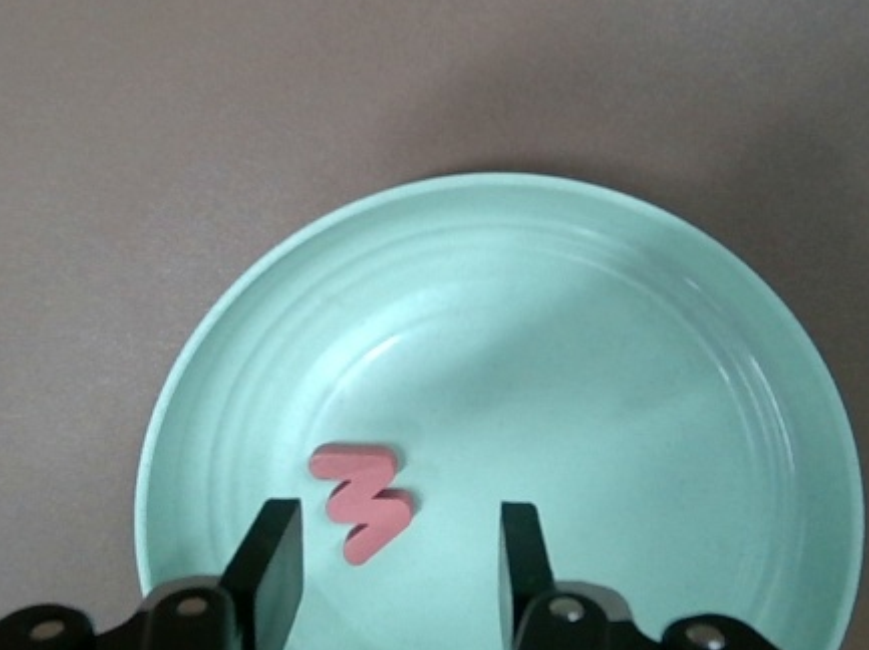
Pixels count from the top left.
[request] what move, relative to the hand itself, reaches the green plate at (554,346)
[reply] right by 0.042 metres; up by 0.035 metres; forward by 0.069 metres
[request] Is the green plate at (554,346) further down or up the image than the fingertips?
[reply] up
